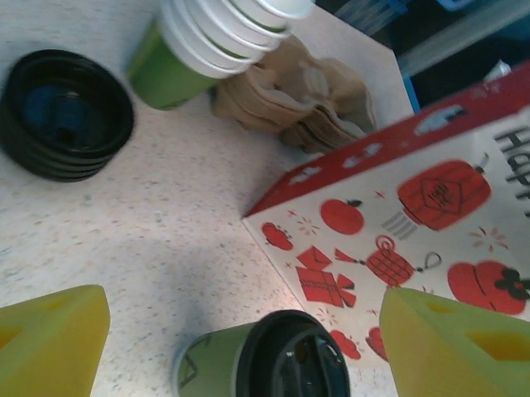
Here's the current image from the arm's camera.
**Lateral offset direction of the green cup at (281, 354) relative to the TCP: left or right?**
right

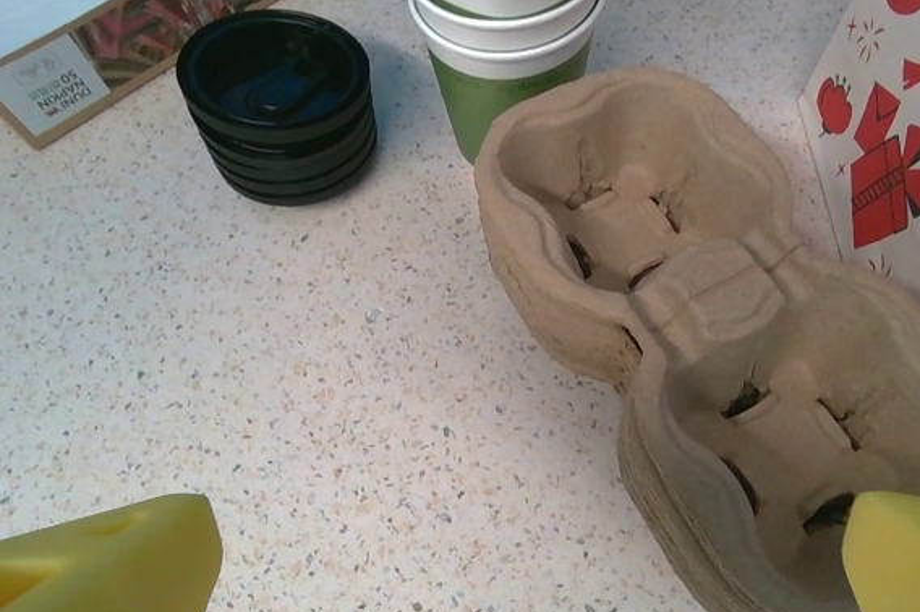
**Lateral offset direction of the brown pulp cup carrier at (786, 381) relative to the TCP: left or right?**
right

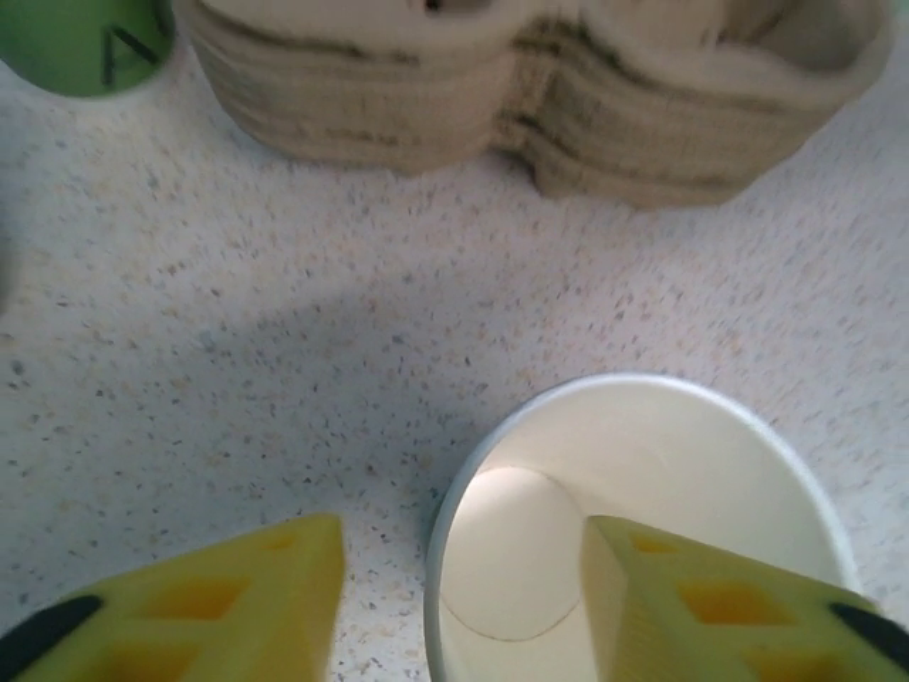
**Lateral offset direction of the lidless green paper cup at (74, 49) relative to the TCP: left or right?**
left

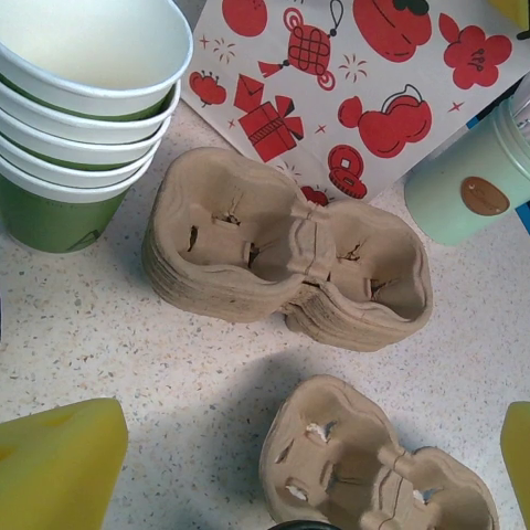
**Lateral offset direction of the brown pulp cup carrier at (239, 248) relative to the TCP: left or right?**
left

